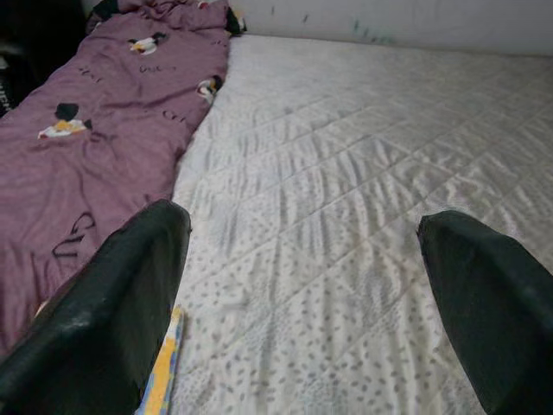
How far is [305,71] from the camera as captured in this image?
1.05m

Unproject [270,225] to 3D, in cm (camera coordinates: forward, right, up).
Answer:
(56.6, -0.8, -3.4)

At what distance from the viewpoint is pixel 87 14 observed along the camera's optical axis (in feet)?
4.16

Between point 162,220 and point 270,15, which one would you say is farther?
point 270,15

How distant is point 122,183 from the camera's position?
57.5cm

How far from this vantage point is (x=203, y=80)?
2.919ft

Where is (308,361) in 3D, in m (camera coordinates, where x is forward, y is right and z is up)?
(0.406, 0.037, -0.182)

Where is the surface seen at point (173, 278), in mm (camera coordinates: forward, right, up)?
(88, -26, -19)

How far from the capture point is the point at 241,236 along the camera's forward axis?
1.790 feet

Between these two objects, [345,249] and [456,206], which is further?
[456,206]

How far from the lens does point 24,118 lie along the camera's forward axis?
2.427ft

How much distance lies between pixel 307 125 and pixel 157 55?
49.6 centimetres

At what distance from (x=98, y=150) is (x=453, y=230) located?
26.77 inches

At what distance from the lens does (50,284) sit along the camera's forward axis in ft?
1.40

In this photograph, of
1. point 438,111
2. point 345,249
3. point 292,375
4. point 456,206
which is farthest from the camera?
point 438,111

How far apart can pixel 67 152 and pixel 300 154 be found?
1.438 feet

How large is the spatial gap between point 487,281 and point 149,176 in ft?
1.92

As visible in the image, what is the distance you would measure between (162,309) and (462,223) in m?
0.07

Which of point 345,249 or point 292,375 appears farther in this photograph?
point 345,249

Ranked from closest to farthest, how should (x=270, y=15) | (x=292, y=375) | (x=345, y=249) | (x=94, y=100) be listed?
(x=292, y=375) → (x=345, y=249) → (x=94, y=100) → (x=270, y=15)

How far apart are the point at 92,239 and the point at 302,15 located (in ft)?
3.68

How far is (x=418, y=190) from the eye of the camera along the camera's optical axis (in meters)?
0.66

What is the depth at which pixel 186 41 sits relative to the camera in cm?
107.6
